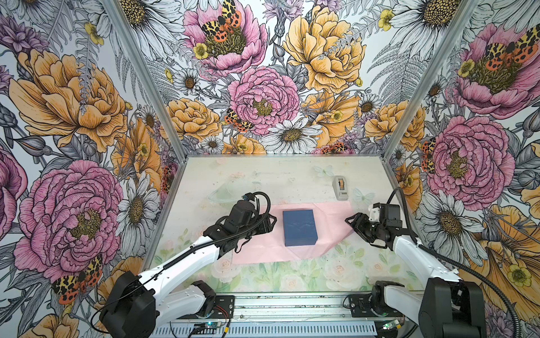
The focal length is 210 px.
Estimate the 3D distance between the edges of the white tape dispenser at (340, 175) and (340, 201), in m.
0.132
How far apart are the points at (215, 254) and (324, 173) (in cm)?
77.7
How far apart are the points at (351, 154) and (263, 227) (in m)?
0.830
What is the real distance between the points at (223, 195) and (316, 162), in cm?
55.2
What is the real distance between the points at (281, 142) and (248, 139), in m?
0.189
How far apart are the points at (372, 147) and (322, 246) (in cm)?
70.4
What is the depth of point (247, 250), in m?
0.872
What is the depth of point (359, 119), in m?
1.111
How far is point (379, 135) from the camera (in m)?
1.197
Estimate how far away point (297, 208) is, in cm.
101.3
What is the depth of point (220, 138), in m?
1.204
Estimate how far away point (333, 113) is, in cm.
108.3
